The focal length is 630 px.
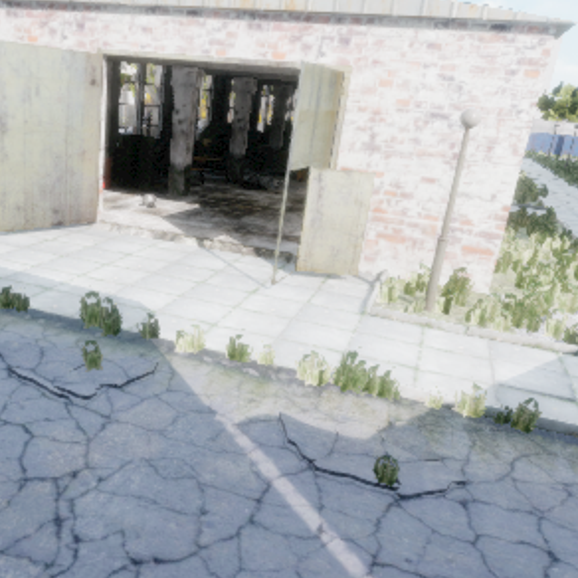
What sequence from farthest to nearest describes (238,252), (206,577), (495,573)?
(238,252) > (495,573) > (206,577)

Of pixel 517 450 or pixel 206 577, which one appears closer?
pixel 206 577

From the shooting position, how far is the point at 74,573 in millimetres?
4298

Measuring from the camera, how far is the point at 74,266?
11728mm

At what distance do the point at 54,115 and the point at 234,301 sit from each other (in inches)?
251

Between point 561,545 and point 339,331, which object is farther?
point 339,331

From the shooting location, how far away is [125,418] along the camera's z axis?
6528mm

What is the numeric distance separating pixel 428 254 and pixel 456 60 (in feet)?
12.2

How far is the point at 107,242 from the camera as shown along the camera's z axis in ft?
45.5

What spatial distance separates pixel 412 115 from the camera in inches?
519

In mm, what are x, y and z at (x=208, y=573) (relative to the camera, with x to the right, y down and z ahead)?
(-610, 2117, 4568)

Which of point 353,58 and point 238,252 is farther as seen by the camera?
point 238,252

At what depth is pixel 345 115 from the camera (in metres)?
13.5

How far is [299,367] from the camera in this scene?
8.32 metres

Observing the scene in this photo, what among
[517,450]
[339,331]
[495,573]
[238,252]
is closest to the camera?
[495,573]

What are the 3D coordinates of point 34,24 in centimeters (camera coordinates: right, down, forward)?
(-602, -620, 1446)

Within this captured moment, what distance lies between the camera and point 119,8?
45.7 ft

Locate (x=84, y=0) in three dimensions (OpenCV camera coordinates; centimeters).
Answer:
(-459, -636, 1381)

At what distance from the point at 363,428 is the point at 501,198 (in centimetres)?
760

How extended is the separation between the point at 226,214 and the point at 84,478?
13.5 meters

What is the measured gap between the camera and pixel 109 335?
868 cm

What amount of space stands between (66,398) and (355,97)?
9137 mm

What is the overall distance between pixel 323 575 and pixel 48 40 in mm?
13892
